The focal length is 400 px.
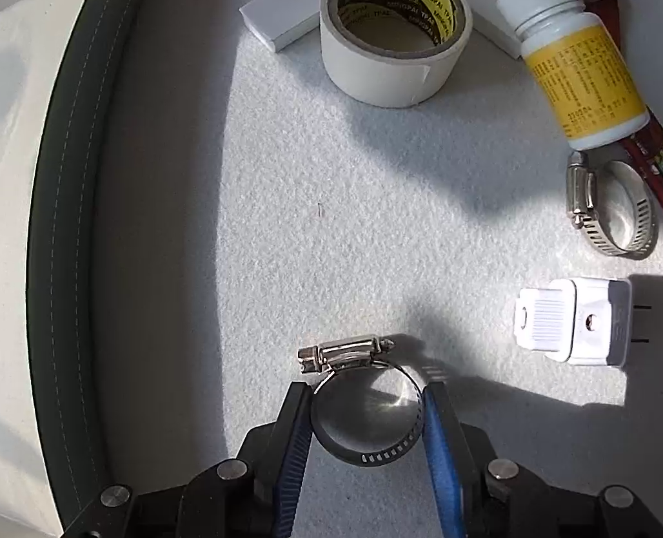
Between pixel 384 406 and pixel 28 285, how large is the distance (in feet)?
0.382

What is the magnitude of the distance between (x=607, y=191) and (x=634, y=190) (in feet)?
0.047

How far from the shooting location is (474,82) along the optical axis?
0.424 ft

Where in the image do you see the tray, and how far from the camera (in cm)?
(72, 217), 11.2 cm

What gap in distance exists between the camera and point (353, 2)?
0.117m

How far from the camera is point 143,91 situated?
13.1cm

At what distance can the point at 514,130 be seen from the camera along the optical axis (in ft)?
0.420

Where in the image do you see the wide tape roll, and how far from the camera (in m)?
(395, 30), 0.131 m

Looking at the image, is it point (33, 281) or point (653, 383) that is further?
point (653, 383)

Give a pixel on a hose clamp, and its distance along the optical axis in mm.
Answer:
(366, 417), 122 mm

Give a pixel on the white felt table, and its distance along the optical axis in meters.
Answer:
[246,243], 0.127 meters

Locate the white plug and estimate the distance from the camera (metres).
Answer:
(575,320), 0.108 metres

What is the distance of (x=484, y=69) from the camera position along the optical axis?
0.425 ft

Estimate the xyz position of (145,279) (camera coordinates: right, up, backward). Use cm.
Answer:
(-6.4, -0.3, -12.6)

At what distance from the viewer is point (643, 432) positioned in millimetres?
119

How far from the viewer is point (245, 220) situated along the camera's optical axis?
0.127 meters

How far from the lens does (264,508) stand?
0.067m

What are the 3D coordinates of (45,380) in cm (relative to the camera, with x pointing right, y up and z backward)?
(-8.7, -3.1, -9.3)

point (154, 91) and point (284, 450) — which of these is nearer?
point (284, 450)

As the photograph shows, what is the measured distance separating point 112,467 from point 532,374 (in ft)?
0.527

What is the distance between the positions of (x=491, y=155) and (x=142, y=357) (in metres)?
0.141
